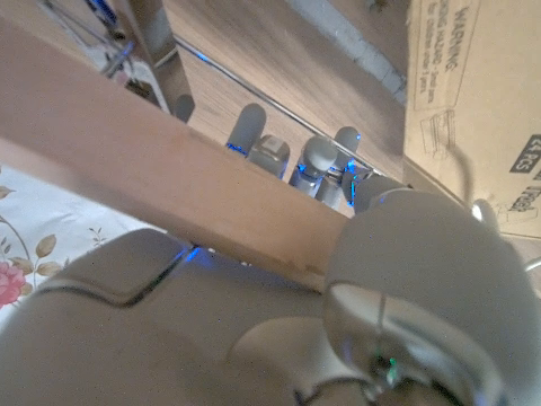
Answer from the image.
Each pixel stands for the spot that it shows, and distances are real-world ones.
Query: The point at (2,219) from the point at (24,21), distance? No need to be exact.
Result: It's about 8 in.
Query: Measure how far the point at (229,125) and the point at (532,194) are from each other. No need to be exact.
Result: Around 11 in.
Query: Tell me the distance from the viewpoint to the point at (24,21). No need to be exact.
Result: The depth is 11 in.
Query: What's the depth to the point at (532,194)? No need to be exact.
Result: 6 in or so.
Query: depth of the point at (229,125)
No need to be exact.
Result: Looks like 13 in.
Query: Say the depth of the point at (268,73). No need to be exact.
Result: It's about 9 in away.
